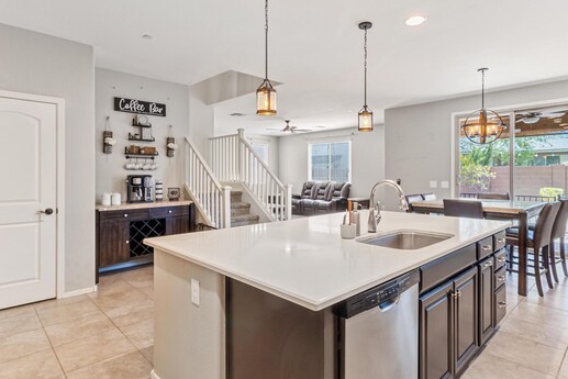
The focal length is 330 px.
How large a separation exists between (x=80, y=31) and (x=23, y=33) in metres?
0.54

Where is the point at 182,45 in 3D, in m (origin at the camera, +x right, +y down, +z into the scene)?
(-1.14, -1.63, 3.74)

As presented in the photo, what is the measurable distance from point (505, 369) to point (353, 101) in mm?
5211

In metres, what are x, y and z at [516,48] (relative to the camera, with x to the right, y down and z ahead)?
(2.66, -1.61, 3.72)

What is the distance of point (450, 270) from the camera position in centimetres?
191

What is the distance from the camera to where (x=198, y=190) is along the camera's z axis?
17.2ft

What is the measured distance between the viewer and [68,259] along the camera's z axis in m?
3.62

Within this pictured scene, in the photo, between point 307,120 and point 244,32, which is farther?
point 307,120

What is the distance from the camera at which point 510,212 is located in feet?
11.8

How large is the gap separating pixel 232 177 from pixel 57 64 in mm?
3007

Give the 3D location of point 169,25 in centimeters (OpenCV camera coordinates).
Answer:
(-112, -161, 324)

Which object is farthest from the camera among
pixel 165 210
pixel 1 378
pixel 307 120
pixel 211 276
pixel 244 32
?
pixel 307 120

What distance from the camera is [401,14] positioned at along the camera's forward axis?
295cm

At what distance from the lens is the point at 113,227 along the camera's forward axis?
4.28 meters

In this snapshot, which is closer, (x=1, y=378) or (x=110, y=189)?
(x=1, y=378)

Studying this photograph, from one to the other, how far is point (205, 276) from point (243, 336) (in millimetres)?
344

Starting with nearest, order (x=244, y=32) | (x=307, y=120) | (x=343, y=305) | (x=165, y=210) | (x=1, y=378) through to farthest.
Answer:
(x=343, y=305), (x=1, y=378), (x=244, y=32), (x=165, y=210), (x=307, y=120)

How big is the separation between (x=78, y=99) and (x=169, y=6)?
62.7 inches

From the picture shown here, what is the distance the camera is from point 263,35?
346 centimetres

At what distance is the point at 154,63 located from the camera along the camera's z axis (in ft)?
14.3

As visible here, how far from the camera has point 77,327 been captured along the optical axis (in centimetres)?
289

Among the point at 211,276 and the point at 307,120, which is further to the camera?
the point at 307,120

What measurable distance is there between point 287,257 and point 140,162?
161 inches
